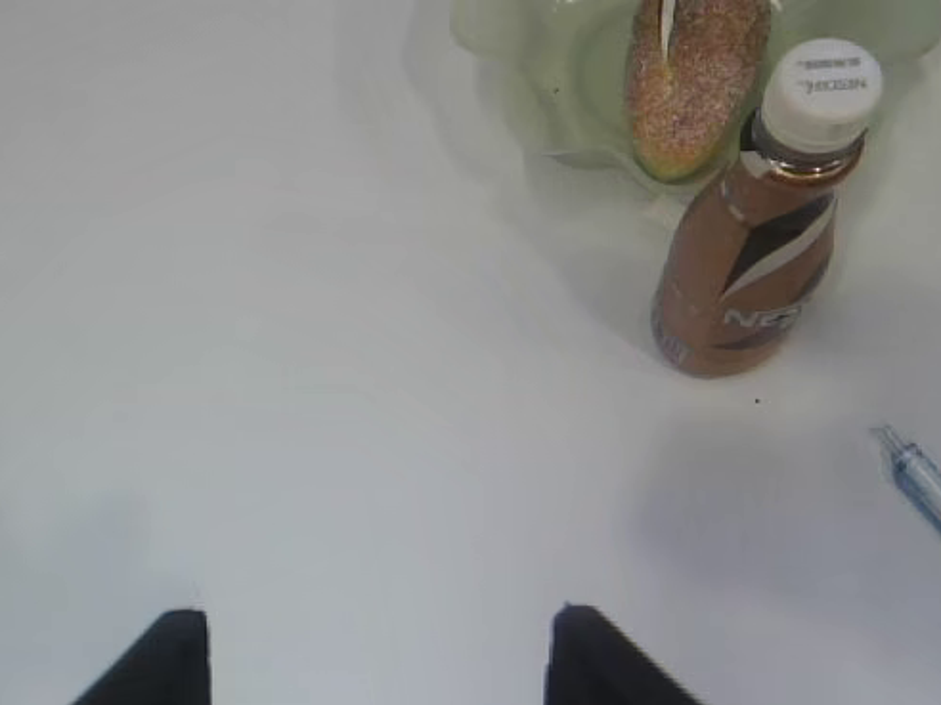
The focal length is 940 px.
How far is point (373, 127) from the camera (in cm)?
50.2
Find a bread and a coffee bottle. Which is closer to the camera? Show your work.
Bread: at (687, 96), depth: about 42.5 cm
Coffee bottle: at (750, 253), depth: about 33.7 cm
Compare the depths: 33.7 < 42.5
Closer to the camera: coffee bottle
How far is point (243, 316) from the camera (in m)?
0.469
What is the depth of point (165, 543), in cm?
42.9
